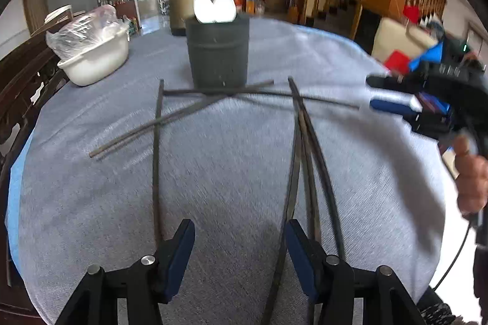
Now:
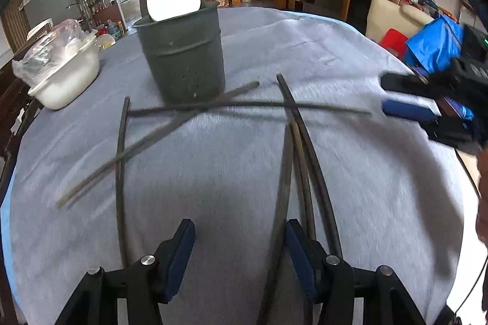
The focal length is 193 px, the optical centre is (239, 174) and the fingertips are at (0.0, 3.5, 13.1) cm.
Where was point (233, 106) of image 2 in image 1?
[253, 94]
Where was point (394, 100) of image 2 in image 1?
[380, 99]
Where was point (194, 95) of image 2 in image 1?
[223, 83]
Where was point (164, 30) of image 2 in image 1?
[209, 29]
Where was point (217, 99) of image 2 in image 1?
[240, 89]
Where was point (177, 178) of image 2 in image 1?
[207, 141]
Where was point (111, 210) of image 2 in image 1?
[146, 162]
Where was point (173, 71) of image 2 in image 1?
[209, 62]
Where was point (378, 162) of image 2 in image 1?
[367, 149]
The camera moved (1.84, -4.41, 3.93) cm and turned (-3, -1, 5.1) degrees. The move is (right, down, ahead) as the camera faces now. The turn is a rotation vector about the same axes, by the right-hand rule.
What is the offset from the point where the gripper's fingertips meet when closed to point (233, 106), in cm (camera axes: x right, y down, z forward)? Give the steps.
Same point in image 1: (253, 94)
Lens distortion: too large to triangulate
Depth ~ 19.2 cm
Right of the camera ~ -0.6 cm
Down from the camera ~ -7.0 cm
Offset = (right, down, depth) - fingertips = (-0.6, -7.0, 19.2) - (0.0, 3.5, 13.1) = (-0.6, -10.5, 6.1) cm
Would the fingertips close on that exact spot? no
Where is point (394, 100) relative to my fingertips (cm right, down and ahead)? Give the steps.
Same point in image 1: (380, 99)
Lens distortion: too large to triangulate
Depth ~ 13.4 cm
Right of the camera ~ 15.5 cm
Down from the camera ~ -7.3 cm
Offset = (right, down, depth) - fingertips = (15.5, -7.3, 13.4) - (0.0, 3.5, 13.1) = (15.5, -10.8, 0.3) cm
Would the fingertips close on that exact spot? no
